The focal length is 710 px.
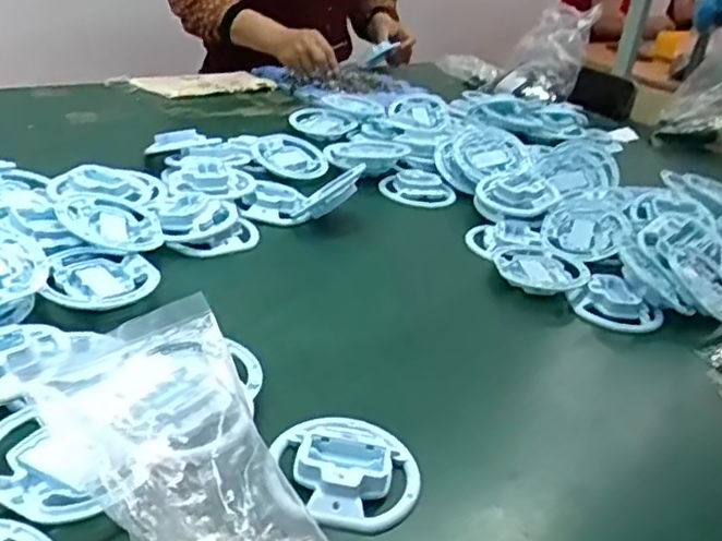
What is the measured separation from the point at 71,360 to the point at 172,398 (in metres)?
0.108

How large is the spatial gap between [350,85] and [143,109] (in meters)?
0.434

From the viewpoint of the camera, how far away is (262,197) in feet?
2.839

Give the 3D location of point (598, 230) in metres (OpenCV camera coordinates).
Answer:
(0.294, -0.049, 0.882)

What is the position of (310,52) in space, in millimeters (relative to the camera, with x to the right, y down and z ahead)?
(-97, -417, 1362)

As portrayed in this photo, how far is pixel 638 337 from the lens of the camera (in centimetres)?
71.5

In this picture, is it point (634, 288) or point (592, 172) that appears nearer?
point (634, 288)

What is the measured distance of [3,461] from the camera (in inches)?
17.40

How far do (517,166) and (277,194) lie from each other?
1.174 feet

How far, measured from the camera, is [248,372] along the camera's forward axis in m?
0.558

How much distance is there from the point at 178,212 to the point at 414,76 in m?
1.039

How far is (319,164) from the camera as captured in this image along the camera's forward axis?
1.017 m

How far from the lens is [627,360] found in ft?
2.290

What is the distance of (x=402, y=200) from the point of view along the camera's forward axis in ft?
3.182

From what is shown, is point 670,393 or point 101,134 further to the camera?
point 101,134

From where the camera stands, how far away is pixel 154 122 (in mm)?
1137

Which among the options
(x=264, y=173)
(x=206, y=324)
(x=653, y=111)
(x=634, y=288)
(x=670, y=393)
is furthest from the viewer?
(x=653, y=111)

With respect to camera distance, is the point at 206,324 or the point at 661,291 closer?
the point at 206,324

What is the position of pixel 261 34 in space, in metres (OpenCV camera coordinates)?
(-0.194, -0.458, 1.379)

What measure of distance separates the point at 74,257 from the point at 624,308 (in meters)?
0.559

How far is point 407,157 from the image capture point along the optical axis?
1.070 m

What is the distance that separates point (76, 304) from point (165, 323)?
175 millimetres

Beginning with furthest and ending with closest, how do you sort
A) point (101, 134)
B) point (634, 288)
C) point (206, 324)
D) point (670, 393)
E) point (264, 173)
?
1. point (101, 134)
2. point (264, 173)
3. point (634, 288)
4. point (670, 393)
5. point (206, 324)
